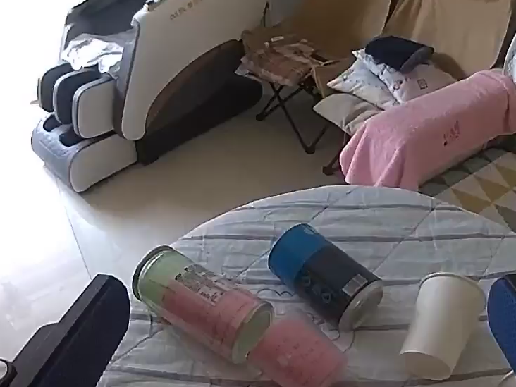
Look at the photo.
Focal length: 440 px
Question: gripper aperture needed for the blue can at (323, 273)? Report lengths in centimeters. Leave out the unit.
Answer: 6.6

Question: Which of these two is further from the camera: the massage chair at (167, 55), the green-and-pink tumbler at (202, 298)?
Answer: massage chair

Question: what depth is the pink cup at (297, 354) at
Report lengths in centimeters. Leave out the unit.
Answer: 33.7

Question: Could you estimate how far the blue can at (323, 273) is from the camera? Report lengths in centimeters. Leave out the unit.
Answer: 41.2

